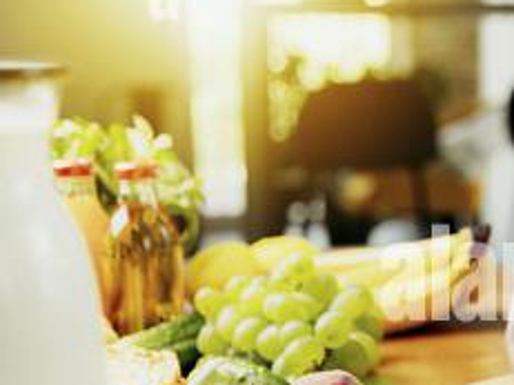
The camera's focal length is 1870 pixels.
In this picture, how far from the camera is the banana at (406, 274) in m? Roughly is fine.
1.8 meters
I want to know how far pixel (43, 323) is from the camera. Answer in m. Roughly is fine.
1.0 meters
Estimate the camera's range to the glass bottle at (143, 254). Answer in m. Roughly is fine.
1.6 meters
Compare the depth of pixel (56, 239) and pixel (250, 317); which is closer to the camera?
pixel (56, 239)
